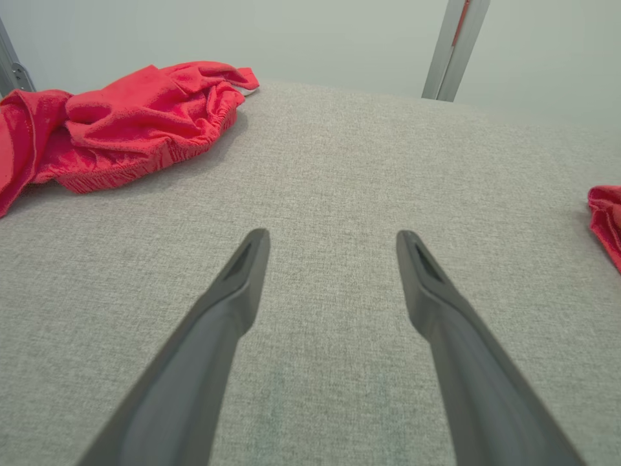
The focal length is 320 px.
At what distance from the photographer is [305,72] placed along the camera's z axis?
27.36 inches

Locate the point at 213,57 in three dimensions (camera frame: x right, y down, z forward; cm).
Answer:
(-21.5, -39.1, 69.3)

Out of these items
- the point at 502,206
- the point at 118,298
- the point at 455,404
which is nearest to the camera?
the point at 455,404

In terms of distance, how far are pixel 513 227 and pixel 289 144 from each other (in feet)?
0.629

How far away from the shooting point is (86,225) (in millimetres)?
207

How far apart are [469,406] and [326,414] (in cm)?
10.0

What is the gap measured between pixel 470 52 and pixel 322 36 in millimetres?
313

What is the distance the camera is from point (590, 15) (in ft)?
1.812

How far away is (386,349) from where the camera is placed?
0.536 feet

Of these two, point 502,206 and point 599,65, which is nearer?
point 502,206

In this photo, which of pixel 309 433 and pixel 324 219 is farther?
pixel 324 219

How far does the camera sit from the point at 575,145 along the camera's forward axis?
12.98 inches

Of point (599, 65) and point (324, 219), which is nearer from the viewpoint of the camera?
point (324, 219)

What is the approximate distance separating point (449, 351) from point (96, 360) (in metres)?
0.163

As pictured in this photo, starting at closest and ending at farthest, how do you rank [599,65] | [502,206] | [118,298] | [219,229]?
[118,298] < [219,229] < [502,206] < [599,65]

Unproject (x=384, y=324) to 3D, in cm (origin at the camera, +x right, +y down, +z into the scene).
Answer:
(4.0, 5.0, 17.2)

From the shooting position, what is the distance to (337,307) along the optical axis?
176mm

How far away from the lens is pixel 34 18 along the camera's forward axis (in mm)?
677

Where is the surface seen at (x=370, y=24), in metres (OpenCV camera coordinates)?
(0.123, -0.423, 0.616)

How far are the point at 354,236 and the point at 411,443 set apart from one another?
116 mm

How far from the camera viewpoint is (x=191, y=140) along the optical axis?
23.0 cm

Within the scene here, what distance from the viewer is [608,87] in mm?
631

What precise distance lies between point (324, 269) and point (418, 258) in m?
0.103
